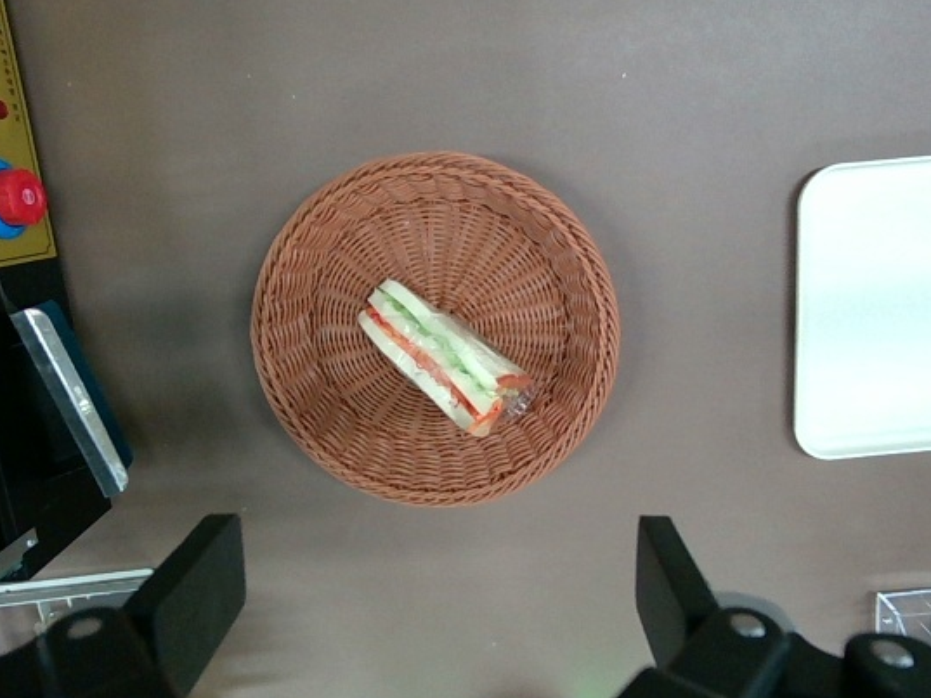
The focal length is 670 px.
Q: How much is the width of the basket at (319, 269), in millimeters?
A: approximately 295 millimeters
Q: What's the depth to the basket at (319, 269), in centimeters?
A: approximately 56.7 centimeters
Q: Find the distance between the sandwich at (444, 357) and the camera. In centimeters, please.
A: approximately 49.9 centimeters
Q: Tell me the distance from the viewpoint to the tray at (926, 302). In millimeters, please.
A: approximately 580 millimeters
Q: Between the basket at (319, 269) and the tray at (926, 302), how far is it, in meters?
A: approximately 0.523 meters
